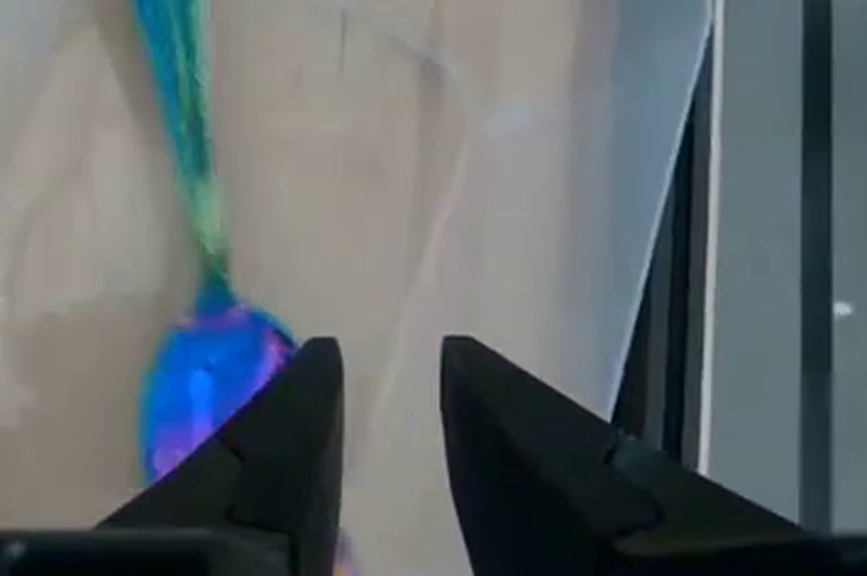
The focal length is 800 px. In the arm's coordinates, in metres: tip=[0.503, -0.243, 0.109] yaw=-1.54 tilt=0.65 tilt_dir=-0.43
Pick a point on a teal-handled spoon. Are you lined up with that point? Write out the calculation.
Teal-handled spoon: at (216, 360)
Going straight down, the gripper lands at: (237, 380)
Gap right in the picture ~ -0.010 m
Gap up in the picture ~ 0.004 m
Picture right, in the arm's axes = (cos(yaw), sin(yaw)) = (cos(-1.54), sin(-1.54)) = (0.031, -1.000)
Picture up, in the arm's axes = (-sin(yaw), cos(yaw)) = (1.000, 0.031)
Move = gap right * picture right + gap up * picture up = -0.010 * (0.031, -1.000) + 0.004 * (1.000, 0.031) = (0.004, 0.010) m
Goal = tip + move = (0.503, -0.243) + (0.004, 0.010) = (0.507, -0.233) m
Length of the move = sqrt(0.004**2 + 0.010**2) = 0.011 m
Lined up (within 0.02 m)? 0.011 < 0.02, so yes
